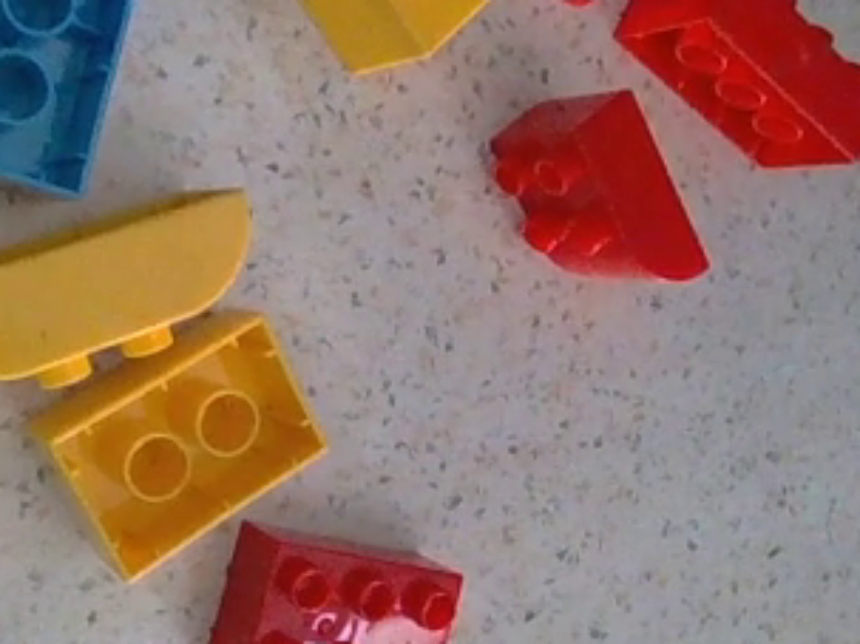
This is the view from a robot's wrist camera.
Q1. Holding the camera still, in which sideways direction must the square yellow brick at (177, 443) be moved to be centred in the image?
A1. right

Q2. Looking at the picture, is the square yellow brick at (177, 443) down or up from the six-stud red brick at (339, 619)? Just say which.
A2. up

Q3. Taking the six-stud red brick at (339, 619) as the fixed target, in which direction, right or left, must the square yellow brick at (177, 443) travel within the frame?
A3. right

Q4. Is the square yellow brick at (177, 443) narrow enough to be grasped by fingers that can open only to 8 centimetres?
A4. yes

